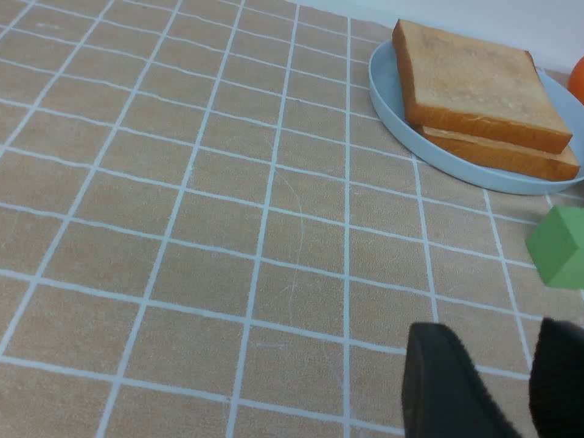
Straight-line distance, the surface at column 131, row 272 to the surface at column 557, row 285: 241mm.
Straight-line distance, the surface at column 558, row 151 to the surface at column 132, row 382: 321mm.
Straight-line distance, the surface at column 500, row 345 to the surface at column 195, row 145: 207mm.
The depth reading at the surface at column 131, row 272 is 262mm.
